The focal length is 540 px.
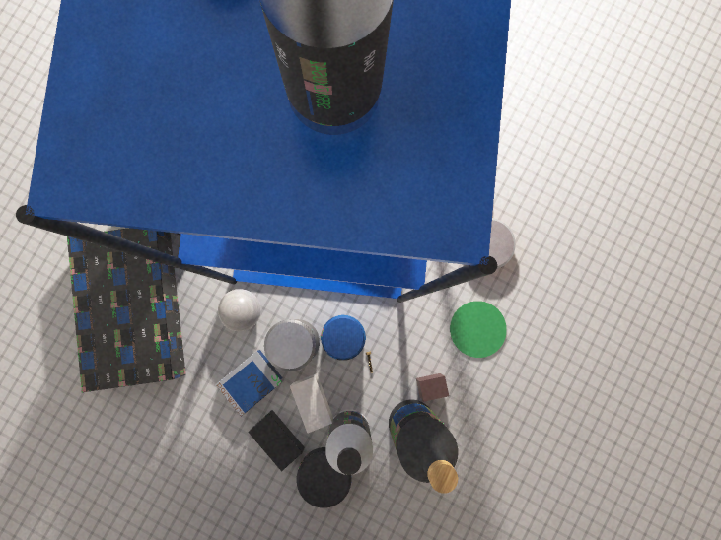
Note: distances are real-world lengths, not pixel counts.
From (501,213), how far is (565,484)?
1.477ft

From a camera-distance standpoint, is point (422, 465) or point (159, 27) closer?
point (159, 27)

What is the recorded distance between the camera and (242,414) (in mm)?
838

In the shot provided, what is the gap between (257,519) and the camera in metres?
0.854

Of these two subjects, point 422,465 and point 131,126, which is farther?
point 422,465

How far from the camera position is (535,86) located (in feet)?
3.037

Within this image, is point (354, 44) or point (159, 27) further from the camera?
point (159, 27)

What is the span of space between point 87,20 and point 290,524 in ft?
2.519

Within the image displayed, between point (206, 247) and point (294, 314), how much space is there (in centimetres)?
30.7

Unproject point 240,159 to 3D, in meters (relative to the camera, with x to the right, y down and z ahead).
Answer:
(-0.072, -0.067, 0.323)

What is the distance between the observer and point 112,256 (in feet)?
2.687

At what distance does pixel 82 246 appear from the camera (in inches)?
32.26

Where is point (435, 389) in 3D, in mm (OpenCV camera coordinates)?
(116, 185, 833)

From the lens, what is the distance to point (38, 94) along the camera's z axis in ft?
2.983

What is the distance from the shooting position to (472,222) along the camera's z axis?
322 mm

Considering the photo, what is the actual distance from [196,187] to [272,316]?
577mm

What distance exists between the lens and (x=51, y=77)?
1.069 ft
